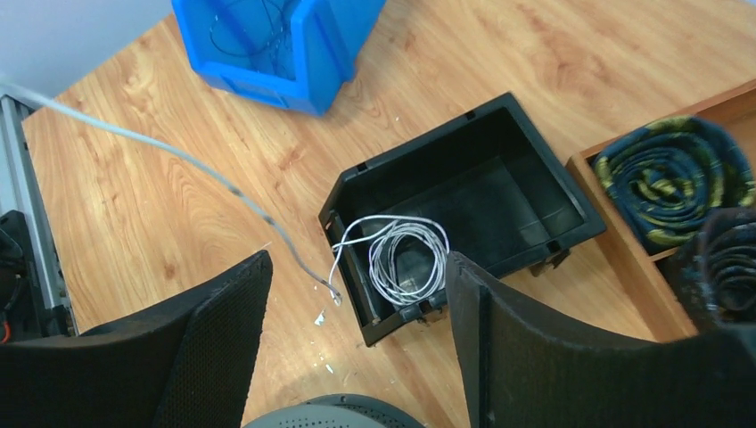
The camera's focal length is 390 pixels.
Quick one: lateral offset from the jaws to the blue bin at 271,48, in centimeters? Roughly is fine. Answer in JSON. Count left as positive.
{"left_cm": 12}
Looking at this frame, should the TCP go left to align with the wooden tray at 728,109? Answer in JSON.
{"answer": false}
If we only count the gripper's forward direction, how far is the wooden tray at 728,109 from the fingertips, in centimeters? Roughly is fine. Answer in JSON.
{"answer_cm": 16}
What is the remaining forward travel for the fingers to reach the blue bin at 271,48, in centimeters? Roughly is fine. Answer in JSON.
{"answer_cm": 35}
